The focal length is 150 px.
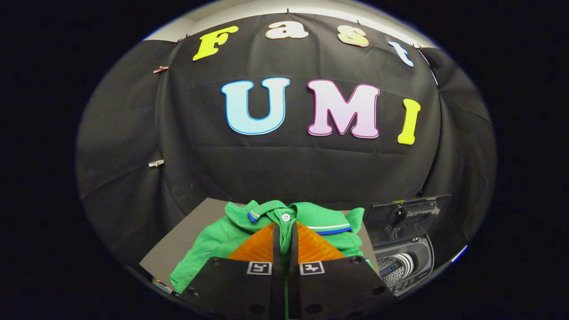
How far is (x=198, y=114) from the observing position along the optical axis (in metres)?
0.629

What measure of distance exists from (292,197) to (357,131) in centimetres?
52.0

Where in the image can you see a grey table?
(178, 240)

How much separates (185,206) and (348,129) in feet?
3.961

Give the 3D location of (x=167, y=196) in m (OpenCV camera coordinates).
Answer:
(-0.856, 0.251, 0.759)

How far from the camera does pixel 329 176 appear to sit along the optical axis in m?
0.730

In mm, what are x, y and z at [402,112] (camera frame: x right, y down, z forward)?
(631, -336, 556)

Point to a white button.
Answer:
(286,217)

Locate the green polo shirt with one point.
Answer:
[213,242]

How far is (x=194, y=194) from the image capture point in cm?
82.8

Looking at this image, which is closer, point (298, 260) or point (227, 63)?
point (298, 260)

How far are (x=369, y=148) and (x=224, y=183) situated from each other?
82.4 cm

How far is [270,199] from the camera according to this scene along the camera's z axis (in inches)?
31.52

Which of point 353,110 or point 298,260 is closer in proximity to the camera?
point 298,260

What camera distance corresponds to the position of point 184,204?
0.841 m

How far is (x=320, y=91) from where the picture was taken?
22.69 inches

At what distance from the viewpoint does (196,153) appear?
71.8 centimetres

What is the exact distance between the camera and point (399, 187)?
719 mm

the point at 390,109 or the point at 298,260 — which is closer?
the point at 298,260

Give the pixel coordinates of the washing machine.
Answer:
(406, 262)

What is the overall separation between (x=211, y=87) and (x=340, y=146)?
29.31 inches
